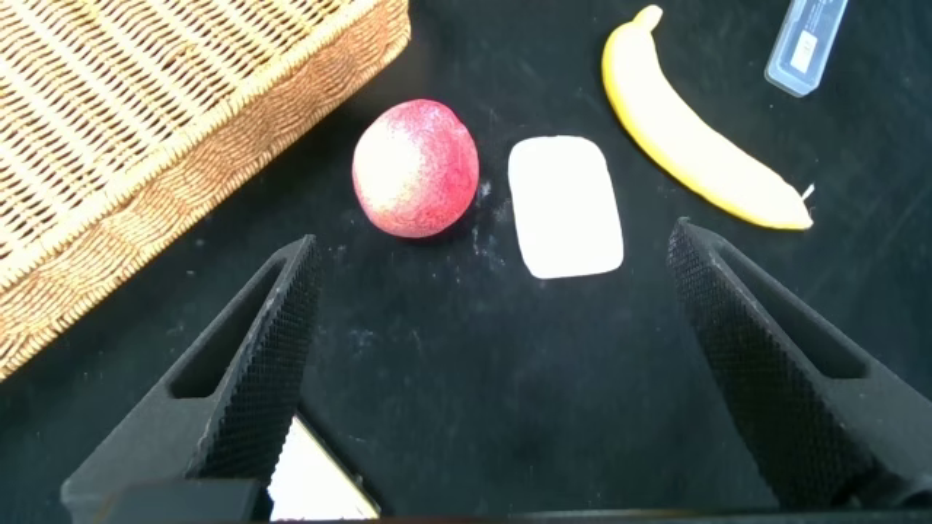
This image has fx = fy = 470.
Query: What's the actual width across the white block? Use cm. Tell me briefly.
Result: About 6.4cm.
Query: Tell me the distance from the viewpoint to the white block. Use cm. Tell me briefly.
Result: That's 28.5cm.
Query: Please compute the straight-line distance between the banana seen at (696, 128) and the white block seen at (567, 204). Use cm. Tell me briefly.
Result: roughly 9.4cm
